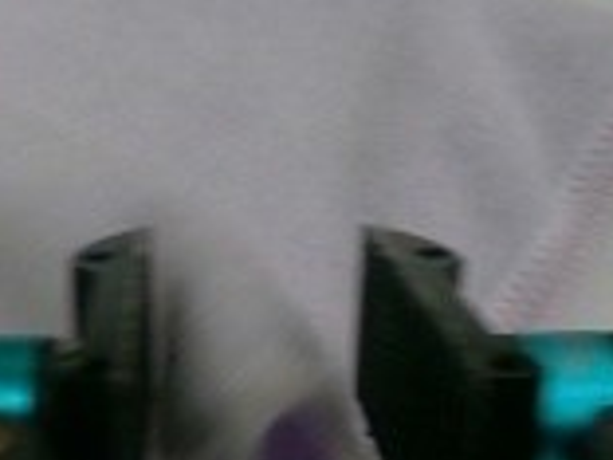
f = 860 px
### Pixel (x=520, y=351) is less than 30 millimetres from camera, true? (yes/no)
No.

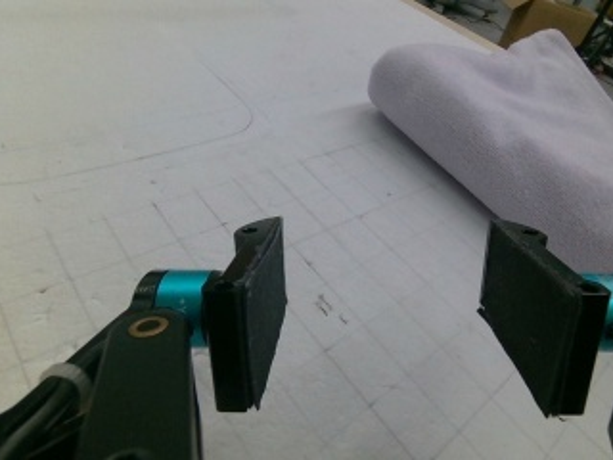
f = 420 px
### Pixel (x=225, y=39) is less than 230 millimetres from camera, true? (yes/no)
No.

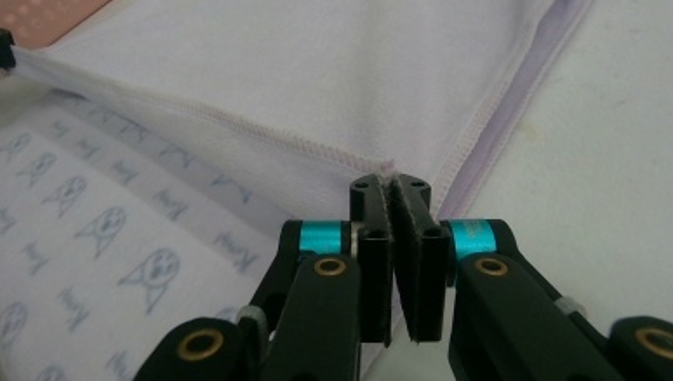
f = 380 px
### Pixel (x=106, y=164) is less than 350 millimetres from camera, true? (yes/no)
Yes.

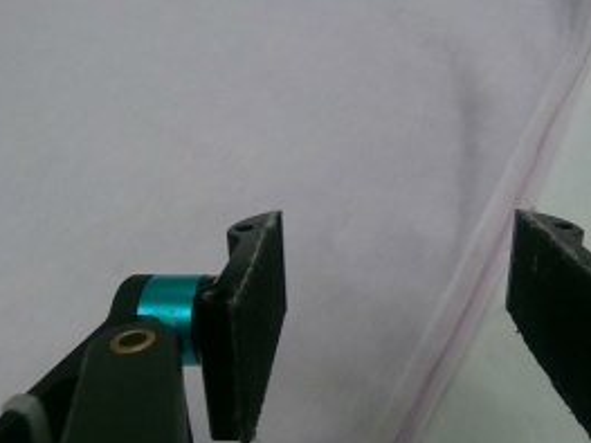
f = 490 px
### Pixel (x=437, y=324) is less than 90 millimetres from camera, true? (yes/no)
No.

